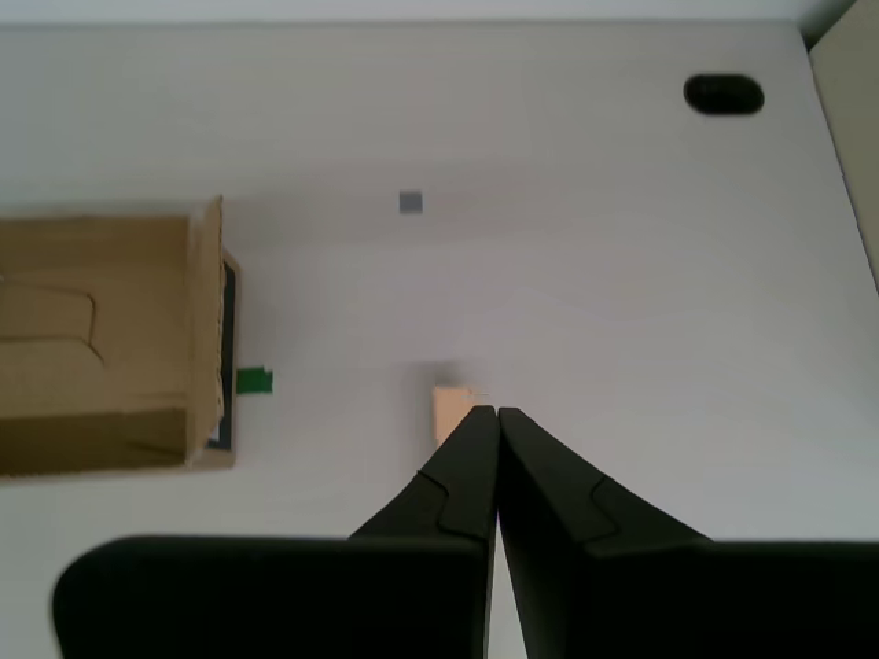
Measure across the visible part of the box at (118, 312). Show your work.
True size: about 22.0 cm
Edges: (118, 217), (118, 468)
Apparent size = 468 - 217 = 251 px
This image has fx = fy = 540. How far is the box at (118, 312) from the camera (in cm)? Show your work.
Distance from the camera = focal length * true size / apparent size = 540 * 22.0 / 251 = 47.3 cm
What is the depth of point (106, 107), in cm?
56.7
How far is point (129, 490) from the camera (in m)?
0.481
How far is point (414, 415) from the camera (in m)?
0.512
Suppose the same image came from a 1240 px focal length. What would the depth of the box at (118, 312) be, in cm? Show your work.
Distance from the camera = focal length * true size / apparent size = 1240 * 22.0 / 251 = 108.7 cm
